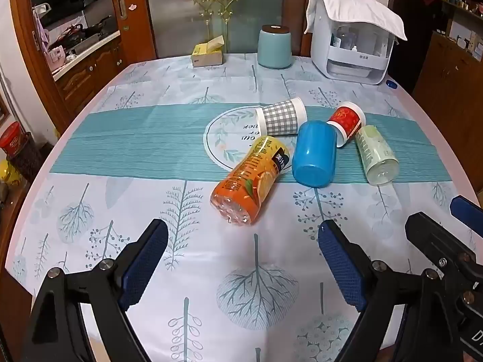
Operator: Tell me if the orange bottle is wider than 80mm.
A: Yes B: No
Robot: B
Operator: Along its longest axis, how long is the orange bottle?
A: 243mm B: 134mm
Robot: B
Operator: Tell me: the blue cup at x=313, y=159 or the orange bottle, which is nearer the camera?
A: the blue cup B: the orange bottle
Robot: B
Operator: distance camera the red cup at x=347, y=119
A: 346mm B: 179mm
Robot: A
